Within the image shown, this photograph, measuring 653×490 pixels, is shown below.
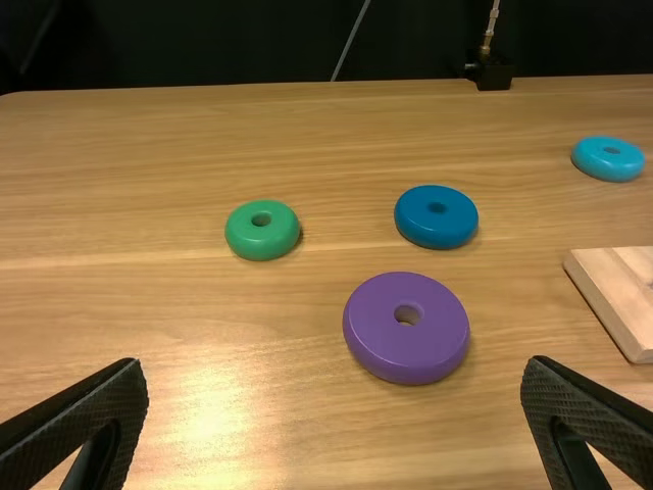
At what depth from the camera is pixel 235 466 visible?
0.644ft

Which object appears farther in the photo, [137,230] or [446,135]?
[446,135]

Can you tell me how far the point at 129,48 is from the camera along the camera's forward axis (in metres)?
0.564

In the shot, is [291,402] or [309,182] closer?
[291,402]

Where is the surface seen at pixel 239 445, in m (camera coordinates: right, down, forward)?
(-0.047, 0.104, 0.204)

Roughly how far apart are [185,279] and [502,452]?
227mm

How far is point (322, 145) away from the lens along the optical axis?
43.6 centimetres

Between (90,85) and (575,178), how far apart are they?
65.6 centimetres

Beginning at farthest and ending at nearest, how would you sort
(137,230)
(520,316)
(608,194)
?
(608,194) → (137,230) → (520,316)

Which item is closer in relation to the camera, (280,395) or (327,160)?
(280,395)

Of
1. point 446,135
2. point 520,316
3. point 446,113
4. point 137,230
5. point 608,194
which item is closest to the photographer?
point 520,316

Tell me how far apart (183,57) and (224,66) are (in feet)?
0.196

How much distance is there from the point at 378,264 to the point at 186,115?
1.103 feet

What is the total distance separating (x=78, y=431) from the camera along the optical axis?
0.062 meters

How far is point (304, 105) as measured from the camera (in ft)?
1.687

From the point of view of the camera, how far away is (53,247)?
0.315 meters

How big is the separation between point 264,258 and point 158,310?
3.20 inches

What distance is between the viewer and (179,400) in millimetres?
221

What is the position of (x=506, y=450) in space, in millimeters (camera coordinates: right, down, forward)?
(90, 106, 201)

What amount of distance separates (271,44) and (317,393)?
1.676 feet

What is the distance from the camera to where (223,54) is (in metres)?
0.574

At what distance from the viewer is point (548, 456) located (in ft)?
0.233

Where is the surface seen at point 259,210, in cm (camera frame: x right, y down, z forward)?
(-5.6, -2.6, 31.9)
